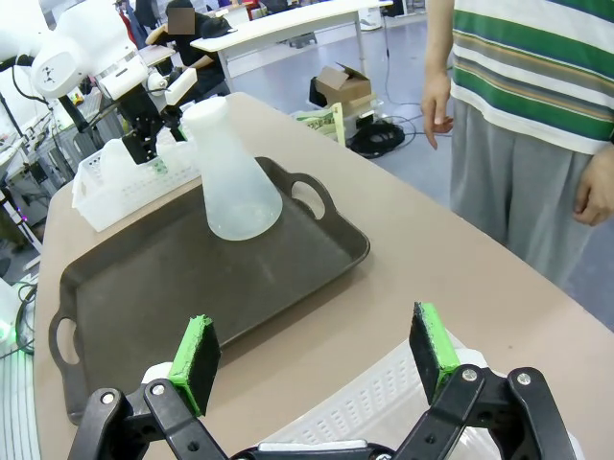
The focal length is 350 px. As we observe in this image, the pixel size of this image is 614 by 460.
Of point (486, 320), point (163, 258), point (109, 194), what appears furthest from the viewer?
point (109, 194)

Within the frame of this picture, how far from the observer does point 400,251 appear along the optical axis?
386 millimetres

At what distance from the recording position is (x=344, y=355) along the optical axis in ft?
1.027

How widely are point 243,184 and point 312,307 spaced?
16.6cm

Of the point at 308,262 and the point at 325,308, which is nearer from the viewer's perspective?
the point at 325,308

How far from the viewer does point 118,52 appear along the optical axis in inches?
16.56

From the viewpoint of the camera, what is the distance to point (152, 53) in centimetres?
215.5

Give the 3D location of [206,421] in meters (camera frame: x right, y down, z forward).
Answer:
(-0.096, 0.172, 0.288)

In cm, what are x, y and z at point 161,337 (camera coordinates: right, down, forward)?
(-16.7, 11.3, 36.3)

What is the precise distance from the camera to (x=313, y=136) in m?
0.615

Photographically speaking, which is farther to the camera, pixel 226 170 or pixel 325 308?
pixel 226 170

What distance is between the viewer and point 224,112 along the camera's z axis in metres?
0.355

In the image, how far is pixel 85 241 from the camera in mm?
544

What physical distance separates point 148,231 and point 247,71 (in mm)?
4023

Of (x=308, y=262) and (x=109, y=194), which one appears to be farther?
(x=109, y=194)

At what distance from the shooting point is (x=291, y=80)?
131.02 inches

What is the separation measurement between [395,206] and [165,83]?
38.4 cm

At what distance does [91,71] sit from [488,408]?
598 millimetres

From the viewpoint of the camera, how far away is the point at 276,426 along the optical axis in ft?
0.901

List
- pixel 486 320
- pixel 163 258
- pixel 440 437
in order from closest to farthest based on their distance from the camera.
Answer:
pixel 440 437 < pixel 486 320 < pixel 163 258

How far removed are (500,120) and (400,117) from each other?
200.9 centimetres

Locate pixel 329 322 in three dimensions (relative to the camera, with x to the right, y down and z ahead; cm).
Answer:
(2.1, 8.4, 34.2)

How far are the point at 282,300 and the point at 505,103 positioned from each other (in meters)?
0.459
